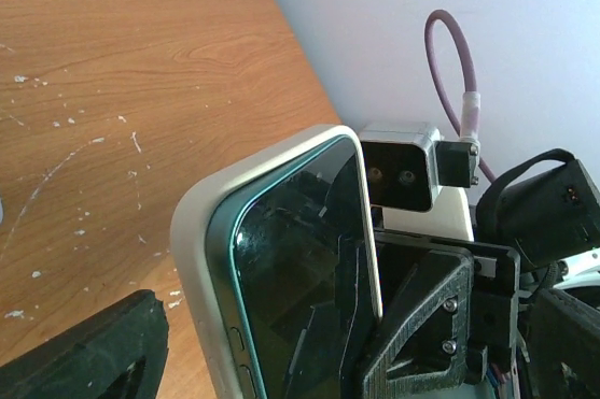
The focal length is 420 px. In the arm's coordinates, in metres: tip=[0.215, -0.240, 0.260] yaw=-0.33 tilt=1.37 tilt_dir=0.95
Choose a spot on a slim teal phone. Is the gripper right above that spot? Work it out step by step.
Slim teal phone: pixel (288, 254)
Where the gripper would land: (262, 342)
Gap right in the image ≈ -0.004 m
Gap up in the image ≈ 0.021 m
Image right, in the arm's axes = (cos(yaw), sin(yaw)) = (cos(-0.33), sin(-0.33)) = (0.946, -0.324)
Image up, in the arm's axes = (-sin(yaw), cos(yaw)) = (0.324, 0.946)
Move = gap right × image right + gap up × image up = -0.004 × (0.946, -0.324) + 0.021 × (0.324, 0.946) = (0.003, 0.021) m
Goal = tip + move = (0.215, -0.240) + (0.003, 0.021) = (0.218, -0.219) m
Distance to move = √(0.003² + 0.021²) = 0.021 m
Lined up (within 0.02 m)? 0.021 ≥ 0.02, so no
